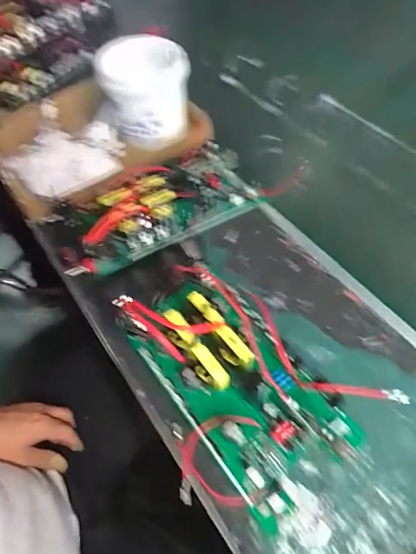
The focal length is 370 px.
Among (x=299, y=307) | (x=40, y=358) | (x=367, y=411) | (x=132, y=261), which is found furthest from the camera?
(x=40, y=358)

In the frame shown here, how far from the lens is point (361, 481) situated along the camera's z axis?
13.34 inches

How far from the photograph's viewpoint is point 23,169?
0.59 metres

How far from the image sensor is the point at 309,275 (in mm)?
467

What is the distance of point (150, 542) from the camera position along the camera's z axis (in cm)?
49.1

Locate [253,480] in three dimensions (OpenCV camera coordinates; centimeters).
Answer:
(4.2, 18.8, 34.3)

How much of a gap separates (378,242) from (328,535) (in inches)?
18.50

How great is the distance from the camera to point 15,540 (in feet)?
1.08

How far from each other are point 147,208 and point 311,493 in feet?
1.19

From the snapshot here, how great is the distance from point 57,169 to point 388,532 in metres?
0.61

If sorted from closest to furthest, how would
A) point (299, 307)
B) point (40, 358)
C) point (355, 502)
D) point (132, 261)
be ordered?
point (355, 502) → point (299, 307) → point (132, 261) → point (40, 358)

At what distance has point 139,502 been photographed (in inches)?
20.71

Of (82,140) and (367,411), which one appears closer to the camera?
(367,411)

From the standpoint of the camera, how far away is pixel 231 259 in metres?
0.49

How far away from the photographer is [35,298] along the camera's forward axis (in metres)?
1.30

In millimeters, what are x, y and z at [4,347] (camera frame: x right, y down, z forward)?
(-673, 234, 1229)

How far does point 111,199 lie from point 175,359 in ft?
0.77

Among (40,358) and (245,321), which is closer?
(245,321)

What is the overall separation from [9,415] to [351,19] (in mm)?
1409

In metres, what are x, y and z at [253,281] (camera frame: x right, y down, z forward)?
(0.057, 0.005, 0.464)

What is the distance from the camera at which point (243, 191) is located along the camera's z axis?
0.53 metres

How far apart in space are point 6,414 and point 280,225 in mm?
415

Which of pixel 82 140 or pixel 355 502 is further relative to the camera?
pixel 82 140
